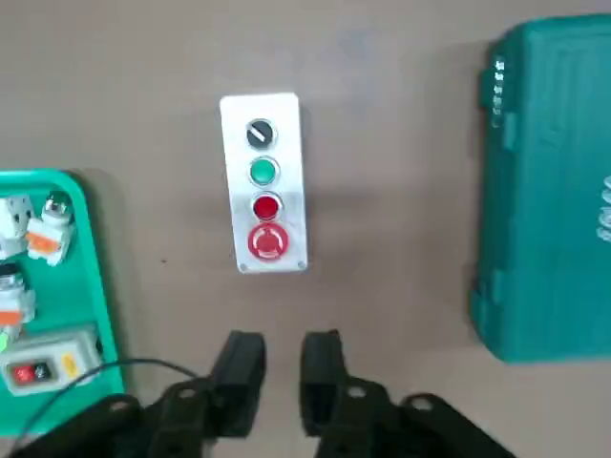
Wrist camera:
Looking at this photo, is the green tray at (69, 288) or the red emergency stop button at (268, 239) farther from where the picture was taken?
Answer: green tray
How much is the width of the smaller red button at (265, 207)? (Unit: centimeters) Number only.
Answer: 2.4
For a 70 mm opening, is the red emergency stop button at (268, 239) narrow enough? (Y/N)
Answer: Y
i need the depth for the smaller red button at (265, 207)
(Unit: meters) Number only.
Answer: 0.344
